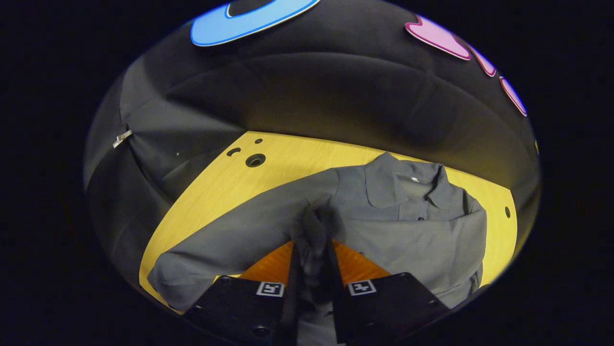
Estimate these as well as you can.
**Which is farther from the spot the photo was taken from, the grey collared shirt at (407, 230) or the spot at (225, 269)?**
The grey collared shirt at (407, 230).

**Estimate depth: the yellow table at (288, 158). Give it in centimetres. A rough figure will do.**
About 36 centimeters.

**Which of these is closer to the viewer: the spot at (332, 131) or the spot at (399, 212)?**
The spot at (399, 212).

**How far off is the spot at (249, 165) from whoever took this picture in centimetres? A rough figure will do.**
About 35 centimeters.

